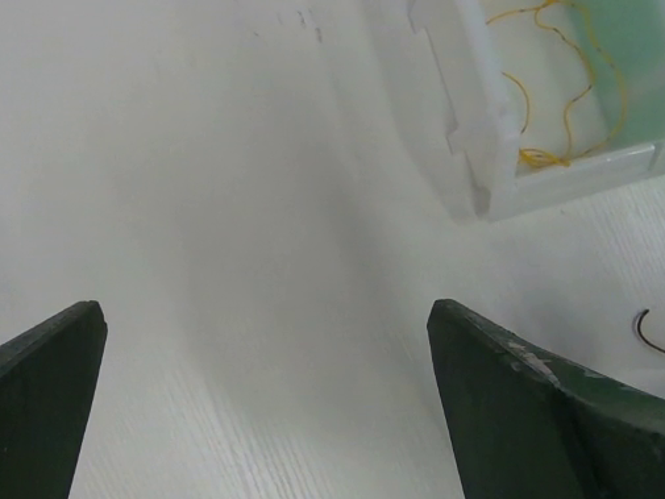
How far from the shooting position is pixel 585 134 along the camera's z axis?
40.0 centimetres

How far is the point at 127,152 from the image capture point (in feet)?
1.200

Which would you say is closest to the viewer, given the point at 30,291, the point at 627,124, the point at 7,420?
the point at 7,420

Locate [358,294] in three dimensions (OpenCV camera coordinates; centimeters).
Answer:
(1.6, 2.9, 37.7)

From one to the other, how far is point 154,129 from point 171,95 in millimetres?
26

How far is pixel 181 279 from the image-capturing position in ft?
1.192

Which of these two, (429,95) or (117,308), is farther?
(429,95)

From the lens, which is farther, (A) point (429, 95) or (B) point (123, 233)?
(A) point (429, 95)

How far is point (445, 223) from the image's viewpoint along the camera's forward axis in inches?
15.26

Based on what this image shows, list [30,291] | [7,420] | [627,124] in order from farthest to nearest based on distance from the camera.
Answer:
[627,124], [30,291], [7,420]

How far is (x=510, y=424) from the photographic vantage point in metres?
0.102

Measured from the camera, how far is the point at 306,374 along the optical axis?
1.209 ft

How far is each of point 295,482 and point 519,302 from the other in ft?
0.611

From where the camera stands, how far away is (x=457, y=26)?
33.0 cm

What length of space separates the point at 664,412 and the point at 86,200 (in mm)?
351

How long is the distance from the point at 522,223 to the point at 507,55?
11.5cm

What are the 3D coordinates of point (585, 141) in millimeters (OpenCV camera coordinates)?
(168, -73, 400)

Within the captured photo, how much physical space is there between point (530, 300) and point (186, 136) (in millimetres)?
252

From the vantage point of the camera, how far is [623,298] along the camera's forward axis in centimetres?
39.8

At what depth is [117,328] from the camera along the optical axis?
35.6cm

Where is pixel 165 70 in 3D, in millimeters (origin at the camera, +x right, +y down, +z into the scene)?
(-114, -121, 373)

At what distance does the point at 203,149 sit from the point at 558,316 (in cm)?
25.9

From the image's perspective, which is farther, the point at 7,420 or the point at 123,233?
the point at 123,233
